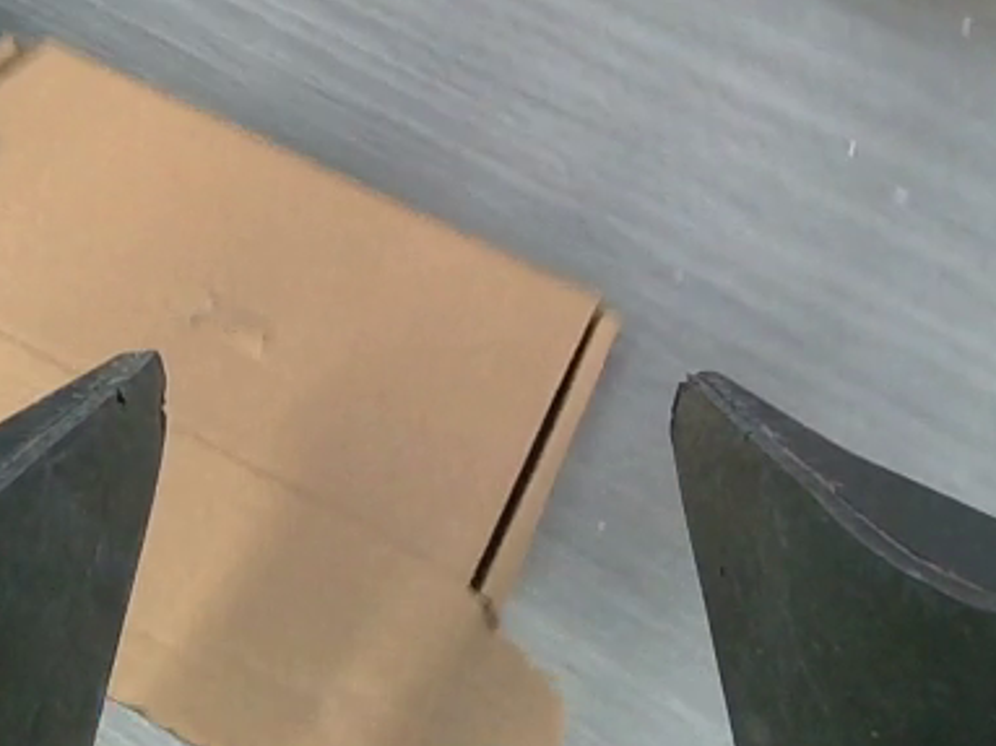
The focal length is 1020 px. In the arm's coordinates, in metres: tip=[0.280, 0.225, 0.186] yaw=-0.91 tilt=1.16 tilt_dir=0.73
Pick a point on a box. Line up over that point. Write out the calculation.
Box: at (380, 380)
Going straight down, the gripper lands at: (477, 448)
Offset right in the image ≈ -0.022 m
Offset up in the image ≈ 0.016 m
Image right, in the arm's axes = (cos(yaw), sin(yaw)) = (cos(-0.91), sin(-0.91)) = (0.614, -0.790)
Image up, in the arm's axes = (-sin(yaw), cos(yaw)) = (0.790, 0.614)
Move = offset right × image right + offset up × image up = -0.022 × (0.614, -0.790) + 0.016 × (0.790, 0.614) = (-0.001, 0.027) m
Target = tip + move = (0.280, 0.225) + (-0.001, 0.027) = (0.279, 0.252) m
Length of the move = √((-0.001)² + 0.027²) = 0.027 m
Already lined up (within 0.02 m)? 0.027 ≥ 0.02, so no
